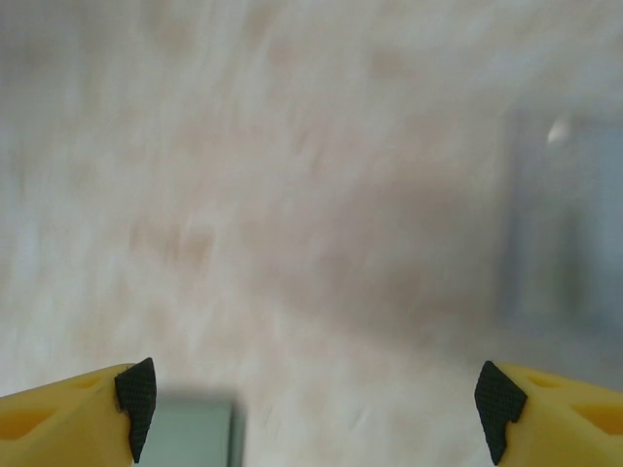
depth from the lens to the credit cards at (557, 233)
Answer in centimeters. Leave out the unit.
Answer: 20.8
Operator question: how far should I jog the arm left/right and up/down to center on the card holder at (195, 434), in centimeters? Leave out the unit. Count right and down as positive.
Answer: [-6.8, 12.7]
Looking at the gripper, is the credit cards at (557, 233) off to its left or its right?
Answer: right
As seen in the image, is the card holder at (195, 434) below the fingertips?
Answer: yes
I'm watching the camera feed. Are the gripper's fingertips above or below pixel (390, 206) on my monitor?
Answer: below
